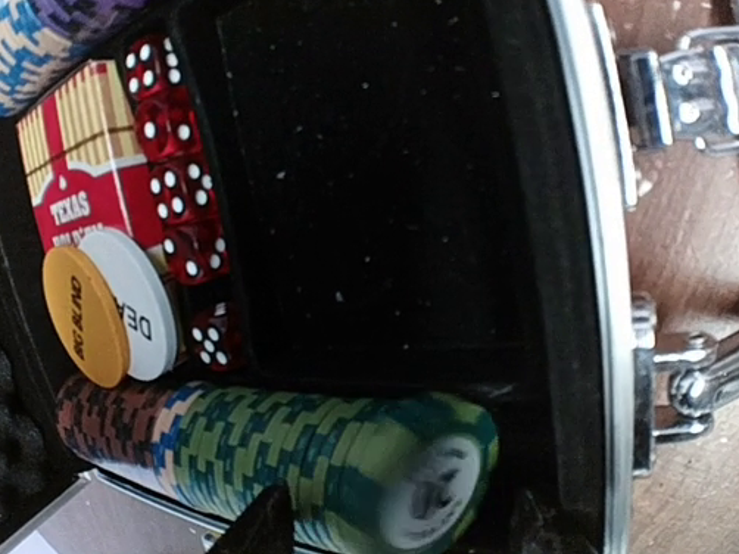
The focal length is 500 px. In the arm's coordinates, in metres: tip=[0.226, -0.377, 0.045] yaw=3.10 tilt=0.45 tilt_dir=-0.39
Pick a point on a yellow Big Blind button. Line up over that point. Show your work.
Yellow Big Blind button: pixel (80, 299)
Spot straight below the gripper: (404, 514)
Error right in the picture ≈ -0.109 m
Error up in the picture ≈ 0.028 m
Picture right, in the arm's axes = (cos(yaw), sin(yaw)) = (cos(3.10), sin(3.10)) = (-0.999, 0.042)
Picture up, in the arm's axes = (-sin(yaw), cos(yaw)) = (-0.042, -0.999)
Move = error right × picture right + error up × picture up = -0.109 × (-0.999, 0.042) + 0.028 × (-0.042, -0.999) = (0.108, -0.033) m
New position = tip + move = (0.226, -0.377) + (0.108, -0.033) = (0.334, -0.410) m
Distance to move = √(0.108² + (-0.033)²) = 0.113 m
Already lined up (within 0.02 m)? 0.113 ≥ 0.02, so no
